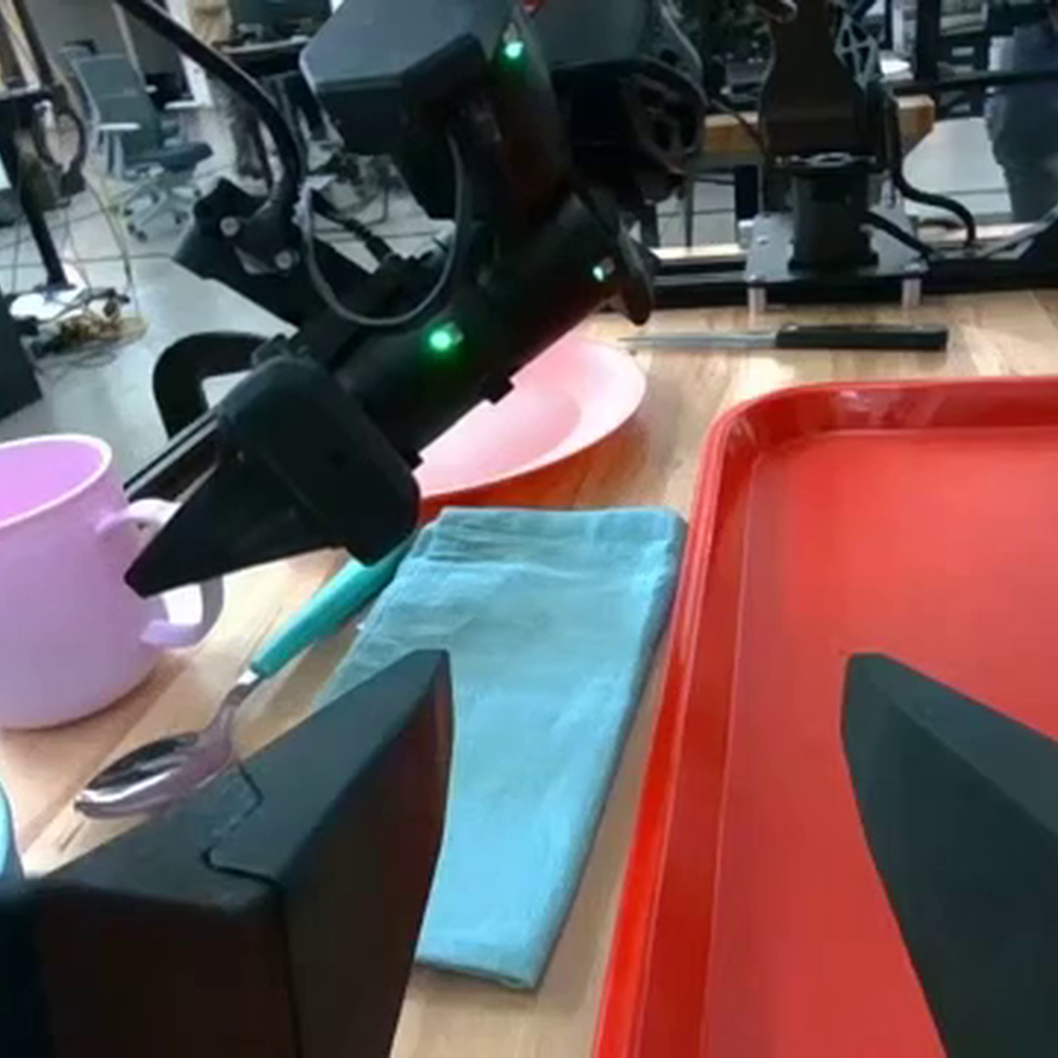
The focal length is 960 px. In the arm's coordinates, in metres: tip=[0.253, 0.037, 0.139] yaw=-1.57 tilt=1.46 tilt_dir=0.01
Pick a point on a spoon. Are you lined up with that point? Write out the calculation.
Spoon: at (218, 721)
Where the gripper would land if it went straight down: below the image
Gap right in the image: about -0.159 m
Gap up in the image: about 0.189 m
Image right, in the arm's axes = (cos(yaw), sin(yaw)) = (cos(-1.57), sin(-1.57)) = (0.001, -1.000)
Image up, in the arm's axes = (-sin(yaw), cos(yaw)) = (1.000, 0.001)
Move = gap right * image right + gap up * image up = -0.159 * (0.001, -1.000) + 0.189 * (1.000, 0.001) = (0.189, 0.159) m
New position = tip + move = (0.253, 0.037) + (0.189, 0.159) = (0.442, 0.196) m
Length of the move = sqrt(0.189^2 + 0.159^2) = 0.247 m
Lined up (within 0.02 m)? 0.247 >= 0.02, so no
